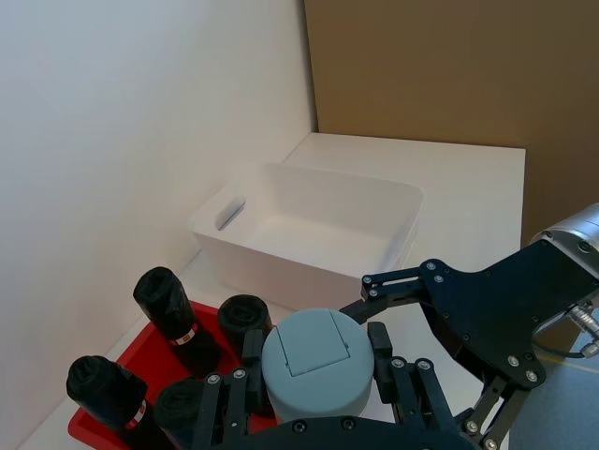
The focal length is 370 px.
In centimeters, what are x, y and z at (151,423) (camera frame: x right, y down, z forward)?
(-14.6, 19.8, 35.5)

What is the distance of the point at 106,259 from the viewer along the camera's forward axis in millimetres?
487

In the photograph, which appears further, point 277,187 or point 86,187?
point 277,187

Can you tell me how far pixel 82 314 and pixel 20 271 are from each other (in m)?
0.102

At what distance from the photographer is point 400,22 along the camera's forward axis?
0.757 meters

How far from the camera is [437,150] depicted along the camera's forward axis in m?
0.832

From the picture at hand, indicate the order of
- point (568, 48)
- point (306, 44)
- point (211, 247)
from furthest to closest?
1. point (306, 44)
2. point (568, 48)
3. point (211, 247)

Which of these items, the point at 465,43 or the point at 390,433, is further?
the point at 465,43

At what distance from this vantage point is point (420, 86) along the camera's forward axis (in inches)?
31.93

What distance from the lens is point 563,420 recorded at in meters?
0.973

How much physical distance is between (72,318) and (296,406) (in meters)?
0.414

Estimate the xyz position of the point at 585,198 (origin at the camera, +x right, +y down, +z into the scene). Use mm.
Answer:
(615, -46, 790)

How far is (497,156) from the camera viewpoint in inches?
30.69

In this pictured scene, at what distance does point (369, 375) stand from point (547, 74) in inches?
30.31

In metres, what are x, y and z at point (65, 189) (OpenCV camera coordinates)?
(-0.272, -0.034, 0.423)

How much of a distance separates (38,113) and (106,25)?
0.452ft

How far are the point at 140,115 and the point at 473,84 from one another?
2.123ft

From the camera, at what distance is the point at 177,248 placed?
0.607 metres

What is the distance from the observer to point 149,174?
530 millimetres

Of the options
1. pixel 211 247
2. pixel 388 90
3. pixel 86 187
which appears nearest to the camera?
pixel 86 187

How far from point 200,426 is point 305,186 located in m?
0.494

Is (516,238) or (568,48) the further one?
(568,48)

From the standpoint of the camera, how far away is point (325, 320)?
0.581 ft
